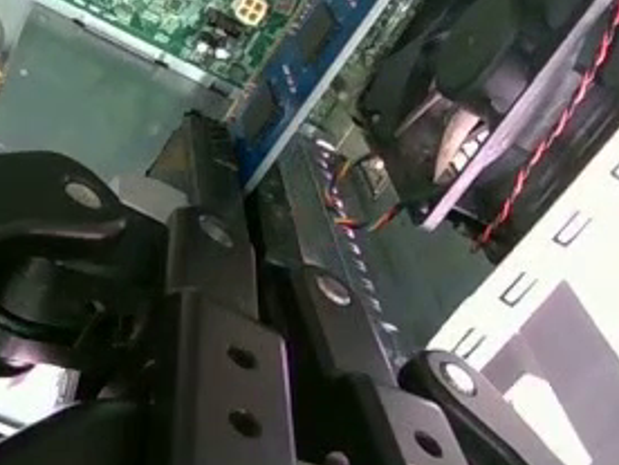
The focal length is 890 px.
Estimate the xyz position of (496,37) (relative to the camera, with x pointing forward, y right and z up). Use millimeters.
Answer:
(271, 53, 57)

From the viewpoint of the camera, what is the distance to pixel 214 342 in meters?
0.092

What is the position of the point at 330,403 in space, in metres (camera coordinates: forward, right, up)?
(0.103, 0.002, -0.019)

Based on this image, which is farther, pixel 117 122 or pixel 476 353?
pixel 117 122

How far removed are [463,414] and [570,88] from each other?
14.6 cm

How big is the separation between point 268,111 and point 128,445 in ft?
0.278

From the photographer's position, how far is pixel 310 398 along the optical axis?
0.351 ft

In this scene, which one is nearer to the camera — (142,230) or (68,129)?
(142,230)

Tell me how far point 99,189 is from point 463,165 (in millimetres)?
170

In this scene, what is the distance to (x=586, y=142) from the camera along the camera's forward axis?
0.244 meters

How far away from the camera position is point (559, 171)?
0.250 metres

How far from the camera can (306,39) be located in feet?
0.517

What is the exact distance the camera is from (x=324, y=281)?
0.412ft

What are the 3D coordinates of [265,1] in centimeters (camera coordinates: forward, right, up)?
(35.6, -1.8, 9.2)

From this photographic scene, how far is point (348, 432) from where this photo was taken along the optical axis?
0.321 feet

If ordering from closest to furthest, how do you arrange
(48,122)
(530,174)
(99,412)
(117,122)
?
(99,412) < (530,174) < (48,122) < (117,122)

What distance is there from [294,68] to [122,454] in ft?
0.300

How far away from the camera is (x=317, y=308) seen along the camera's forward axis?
0.387 ft

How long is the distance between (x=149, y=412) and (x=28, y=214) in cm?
2.9

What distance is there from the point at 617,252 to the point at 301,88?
34.8 cm

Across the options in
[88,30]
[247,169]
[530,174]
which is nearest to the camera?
[247,169]

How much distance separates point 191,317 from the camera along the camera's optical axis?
0.094 m
